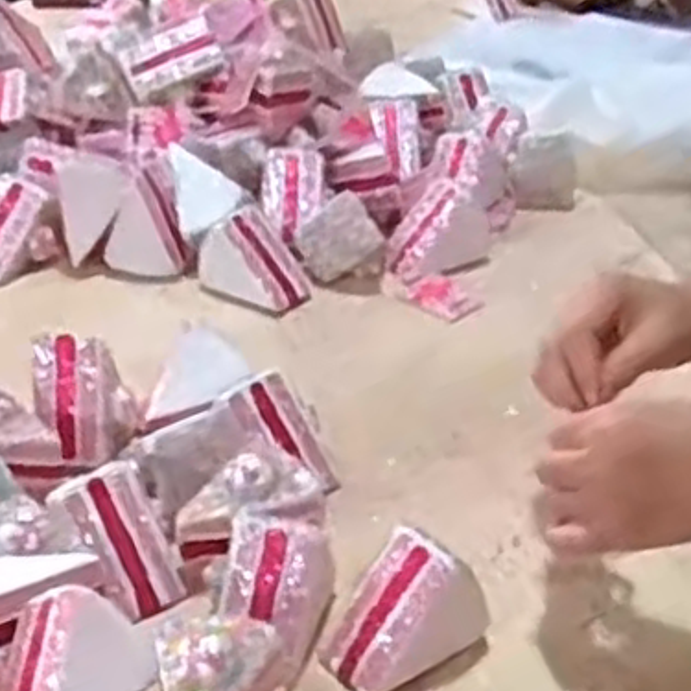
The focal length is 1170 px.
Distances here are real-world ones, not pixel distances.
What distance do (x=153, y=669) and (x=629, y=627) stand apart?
272mm

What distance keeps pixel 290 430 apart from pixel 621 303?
8.55 inches

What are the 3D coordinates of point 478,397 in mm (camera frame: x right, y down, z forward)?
(95, 38, 846)

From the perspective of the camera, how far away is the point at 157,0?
1.460 m

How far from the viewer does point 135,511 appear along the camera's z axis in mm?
666

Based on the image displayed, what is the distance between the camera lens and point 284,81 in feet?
3.430

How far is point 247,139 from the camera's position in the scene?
1.065 meters

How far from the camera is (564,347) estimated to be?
0.679 meters

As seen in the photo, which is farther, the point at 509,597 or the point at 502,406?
the point at 502,406

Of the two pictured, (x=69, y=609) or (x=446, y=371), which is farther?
(x=446, y=371)

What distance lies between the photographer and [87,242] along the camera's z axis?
38.58 inches

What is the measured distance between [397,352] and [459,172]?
0.677ft

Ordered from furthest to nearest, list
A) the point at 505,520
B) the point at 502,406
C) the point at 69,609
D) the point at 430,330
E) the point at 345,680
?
1. the point at 430,330
2. the point at 502,406
3. the point at 505,520
4. the point at 345,680
5. the point at 69,609

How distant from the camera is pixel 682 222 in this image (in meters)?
1.045

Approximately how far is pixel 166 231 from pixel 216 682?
1.636ft

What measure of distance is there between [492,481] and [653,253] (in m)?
0.390

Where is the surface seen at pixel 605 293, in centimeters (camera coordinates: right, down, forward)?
(14.6, -2.8, 67.3)

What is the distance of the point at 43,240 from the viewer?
3.255ft

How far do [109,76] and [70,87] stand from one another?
39 mm

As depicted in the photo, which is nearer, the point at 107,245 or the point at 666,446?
the point at 666,446

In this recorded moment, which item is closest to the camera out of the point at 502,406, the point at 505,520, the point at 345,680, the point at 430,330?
the point at 345,680

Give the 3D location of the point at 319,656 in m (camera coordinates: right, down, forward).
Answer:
(-0.014, 0.171, 0.629)

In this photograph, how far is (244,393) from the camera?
2.431ft
